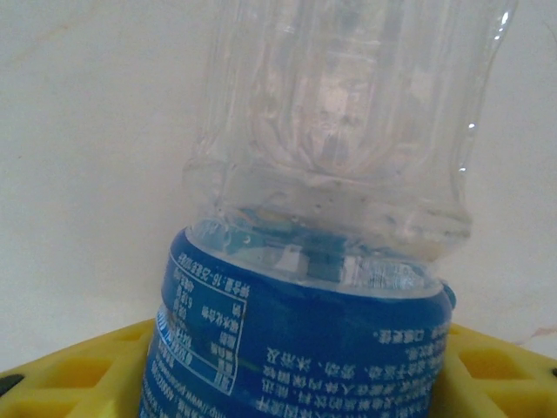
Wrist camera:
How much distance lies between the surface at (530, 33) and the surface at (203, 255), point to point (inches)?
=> 4.9 inches.
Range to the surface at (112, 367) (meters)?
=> 0.066 meters.
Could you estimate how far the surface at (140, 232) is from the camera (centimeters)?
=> 11.3 centimeters.
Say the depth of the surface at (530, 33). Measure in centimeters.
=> 11.0 centimeters.
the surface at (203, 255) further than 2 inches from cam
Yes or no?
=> Yes.
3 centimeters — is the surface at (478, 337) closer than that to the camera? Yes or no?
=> No.
